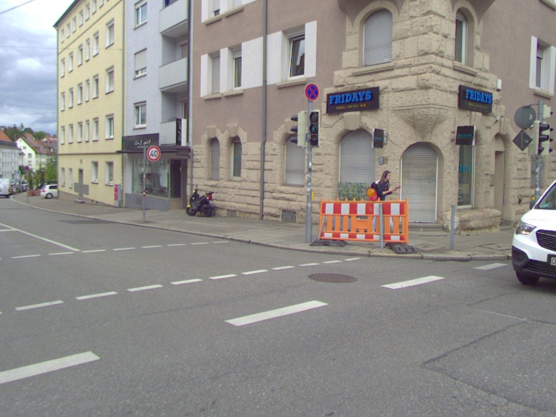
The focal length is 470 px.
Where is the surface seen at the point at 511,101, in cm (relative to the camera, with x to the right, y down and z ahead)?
(758, -336, 1579)

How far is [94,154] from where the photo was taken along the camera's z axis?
32769 mm

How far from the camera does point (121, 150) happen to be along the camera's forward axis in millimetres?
27481

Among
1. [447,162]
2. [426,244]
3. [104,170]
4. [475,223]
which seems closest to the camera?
[426,244]

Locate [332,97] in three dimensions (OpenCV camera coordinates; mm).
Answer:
(1681, -3356, 14742)

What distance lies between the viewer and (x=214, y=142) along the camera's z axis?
2039cm

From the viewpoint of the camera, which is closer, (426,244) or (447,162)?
(426,244)

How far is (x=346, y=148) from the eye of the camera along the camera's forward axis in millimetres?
14895

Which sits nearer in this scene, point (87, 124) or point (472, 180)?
point (472, 180)

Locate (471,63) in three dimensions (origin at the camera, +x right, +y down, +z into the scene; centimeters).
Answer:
(561, -409, 1399)

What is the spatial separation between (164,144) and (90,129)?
12.7 meters

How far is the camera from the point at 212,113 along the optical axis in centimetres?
1994

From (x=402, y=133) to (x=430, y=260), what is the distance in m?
4.39

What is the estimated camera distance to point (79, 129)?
36.6 metres

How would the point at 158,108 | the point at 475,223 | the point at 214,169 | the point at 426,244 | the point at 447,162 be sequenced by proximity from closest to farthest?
the point at 426,244
the point at 447,162
the point at 475,223
the point at 214,169
the point at 158,108

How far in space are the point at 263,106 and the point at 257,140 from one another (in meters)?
1.27

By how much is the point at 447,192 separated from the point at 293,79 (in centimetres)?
616

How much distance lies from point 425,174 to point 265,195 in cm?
609

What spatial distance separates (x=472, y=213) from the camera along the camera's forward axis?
558 inches

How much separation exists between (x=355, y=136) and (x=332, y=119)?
96 cm

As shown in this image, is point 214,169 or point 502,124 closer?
point 502,124

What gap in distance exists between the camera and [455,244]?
35.9 feet

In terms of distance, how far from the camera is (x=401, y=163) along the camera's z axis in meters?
13.4
